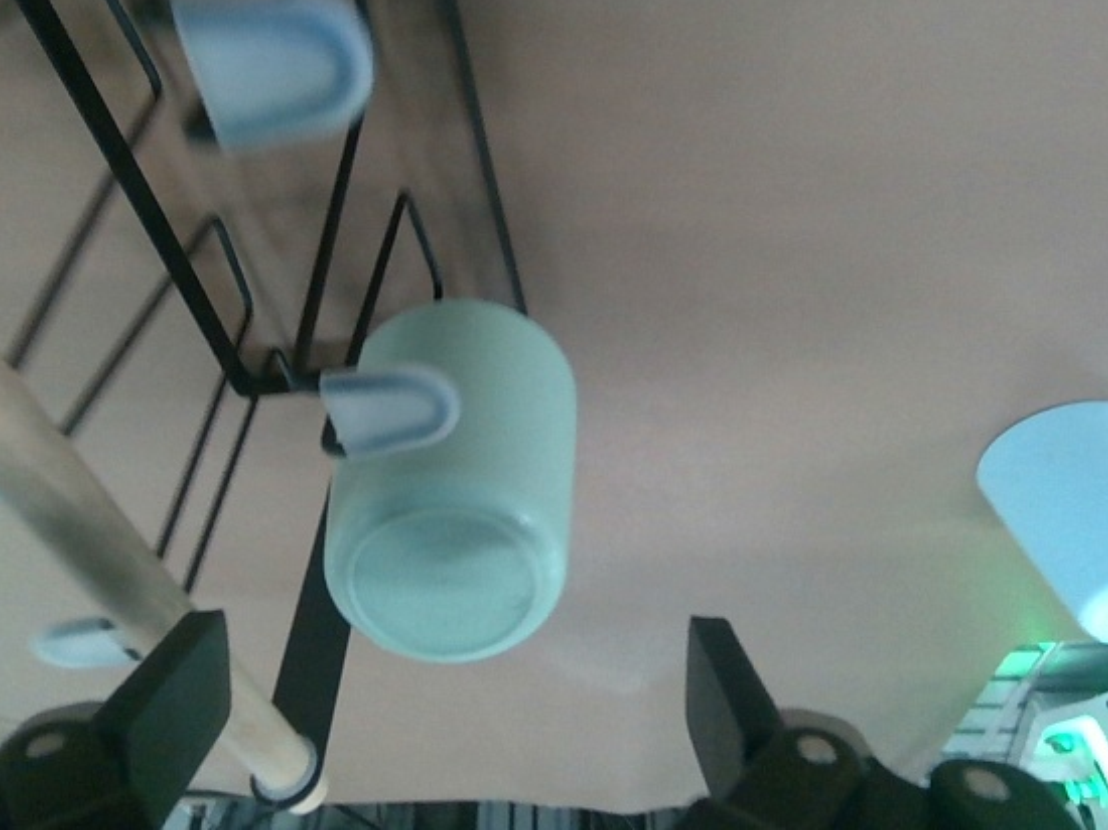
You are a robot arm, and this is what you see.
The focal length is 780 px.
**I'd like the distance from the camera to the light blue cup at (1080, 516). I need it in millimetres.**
321 millimetres

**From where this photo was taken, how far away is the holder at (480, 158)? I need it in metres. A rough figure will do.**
0.28 metres

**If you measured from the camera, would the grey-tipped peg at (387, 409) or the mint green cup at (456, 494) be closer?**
The grey-tipped peg

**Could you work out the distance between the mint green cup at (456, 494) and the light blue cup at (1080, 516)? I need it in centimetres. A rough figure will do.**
28 centimetres

